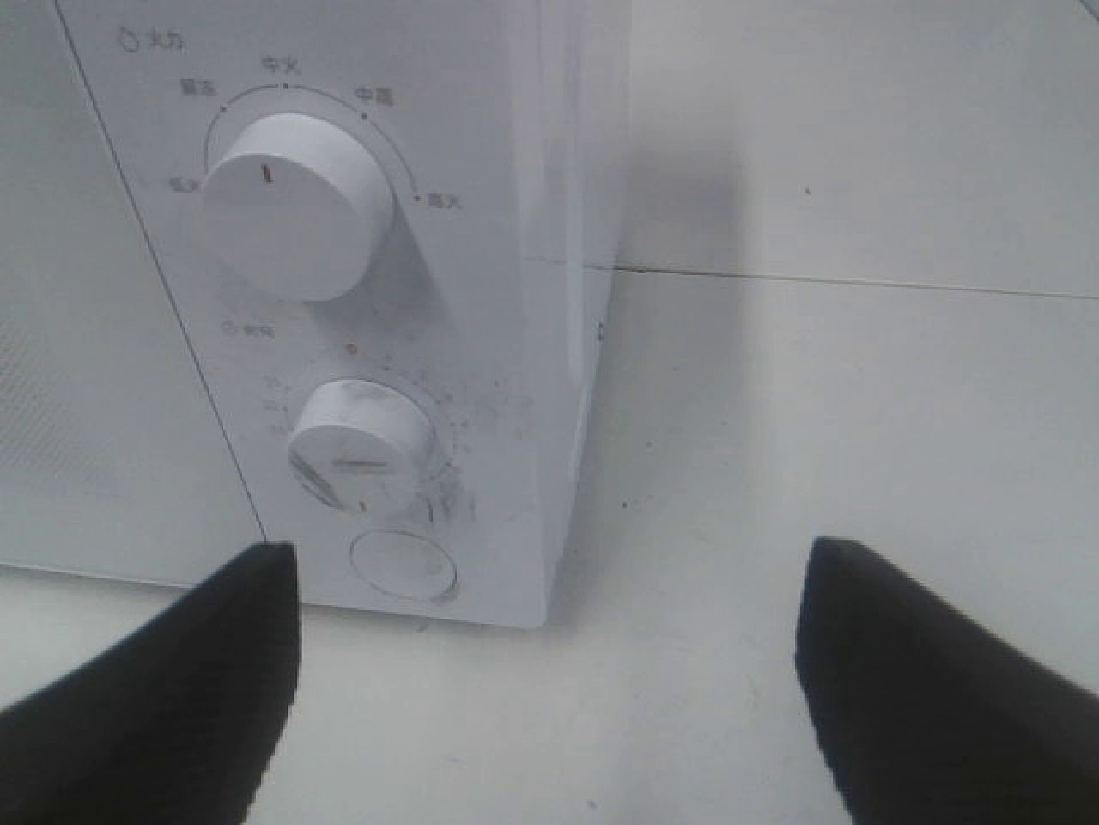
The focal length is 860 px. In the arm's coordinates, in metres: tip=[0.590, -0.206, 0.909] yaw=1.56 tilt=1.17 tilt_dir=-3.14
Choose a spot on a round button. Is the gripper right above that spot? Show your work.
Round button: at (296, 198)
Where the gripper would land: below the picture
Offset right in the picture: about -0.051 m
Offset up in the picture: about 0.087 m
Picture right, in the arm's axes = (cos(yaw), sin(yaw)) = (cos(1.56), sin(1.56)) = (0.011, 1.000)
Picture up, in the arm's axes = (-sin(yaw), cos(yaw)) = (-1.000, 0.011)
Move = offset right * picture right + offset up * picture up = -0.051 * (0.011, 1.000) + 0.087 * (-1.000, 0.011) = (-0.088, -0.050) m
New position = tip + move = (0.590, -0.206) + (-0.088, -0.050) = (0.502, -0.256) m
Length of the move = sqrt((-0.088)^2 + (-0.050)^2) = 0.101 m
Lined up (within 0.02 m)? 0.101 >= 0.02, so no
